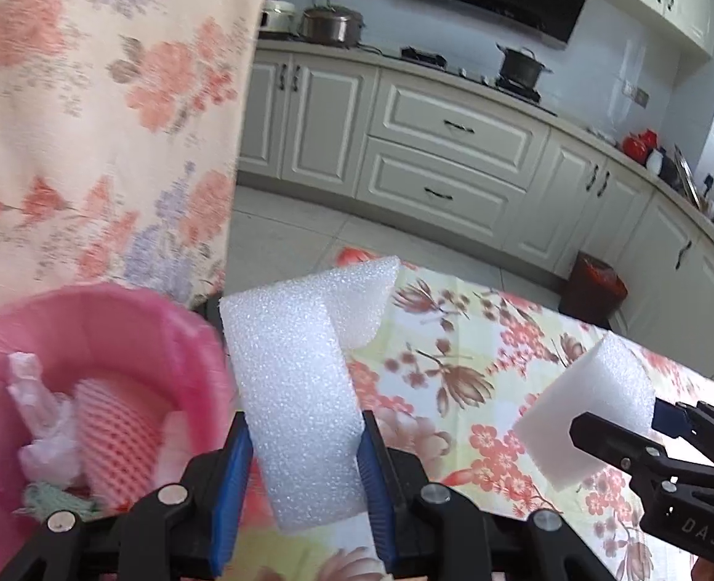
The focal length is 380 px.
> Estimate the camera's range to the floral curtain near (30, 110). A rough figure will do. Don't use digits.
nineteen centimetres
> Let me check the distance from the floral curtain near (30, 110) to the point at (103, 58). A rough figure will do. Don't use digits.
ten centimetres
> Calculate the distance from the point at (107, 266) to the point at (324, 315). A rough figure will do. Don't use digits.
thirty-three centimetres
